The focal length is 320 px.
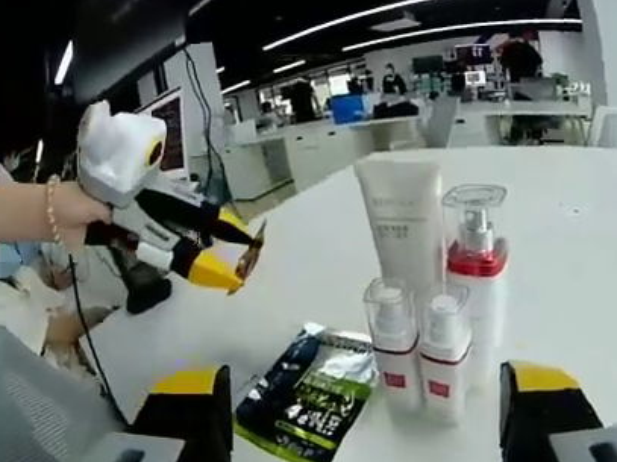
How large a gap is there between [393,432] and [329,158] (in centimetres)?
282.5

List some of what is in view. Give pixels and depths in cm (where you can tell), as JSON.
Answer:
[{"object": "red band", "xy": [476, 268]}, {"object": "dark green sachet", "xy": [310, 397], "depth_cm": 26.8}, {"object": "white tube", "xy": [402, 223], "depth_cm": 21.2}]

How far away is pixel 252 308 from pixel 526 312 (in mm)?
353

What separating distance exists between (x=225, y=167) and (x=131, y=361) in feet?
11.935

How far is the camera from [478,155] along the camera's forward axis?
35.52 inches

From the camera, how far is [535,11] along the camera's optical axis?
11.297ft

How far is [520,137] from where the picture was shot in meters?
2.925

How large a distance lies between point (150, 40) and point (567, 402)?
0.801 m

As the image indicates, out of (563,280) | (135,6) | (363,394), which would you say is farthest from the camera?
(135,6)

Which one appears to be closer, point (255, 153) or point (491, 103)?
point (491, 103)

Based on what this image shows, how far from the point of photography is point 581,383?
171 mm

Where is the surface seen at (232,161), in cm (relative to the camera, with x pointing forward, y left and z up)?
(373.5, 92.9, 82.5)

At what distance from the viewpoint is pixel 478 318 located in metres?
0.187

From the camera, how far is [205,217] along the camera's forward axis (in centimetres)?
32.0

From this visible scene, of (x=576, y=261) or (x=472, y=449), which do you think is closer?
(x=472, y=449)

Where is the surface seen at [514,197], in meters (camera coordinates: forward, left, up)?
(0.542, -0.408, 0.067)

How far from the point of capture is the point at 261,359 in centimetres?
34.0

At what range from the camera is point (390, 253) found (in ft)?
0.739
